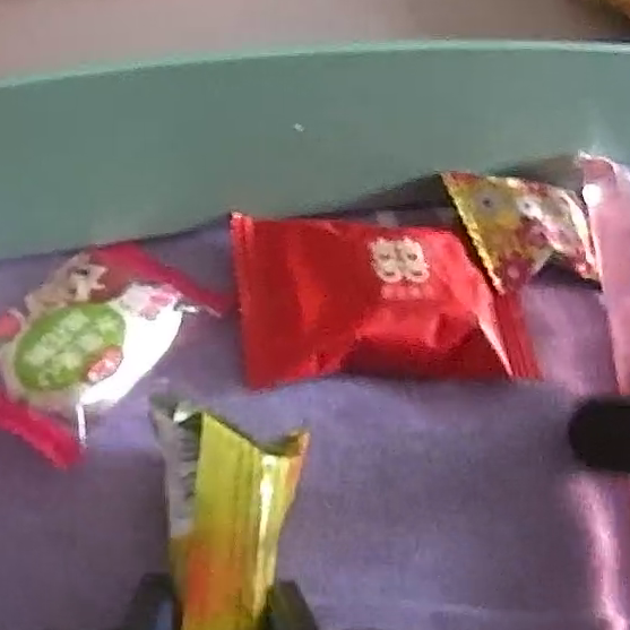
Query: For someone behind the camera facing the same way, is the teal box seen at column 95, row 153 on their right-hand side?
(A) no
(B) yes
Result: (A)
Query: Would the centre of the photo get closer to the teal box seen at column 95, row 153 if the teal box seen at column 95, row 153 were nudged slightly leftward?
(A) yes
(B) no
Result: (B)
